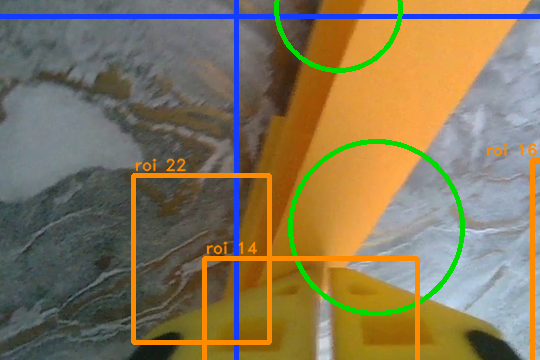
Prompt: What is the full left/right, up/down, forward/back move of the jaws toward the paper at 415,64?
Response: 1.9 centimetres to the right, 4.9 centimetres up, 1.4 centimetres forward

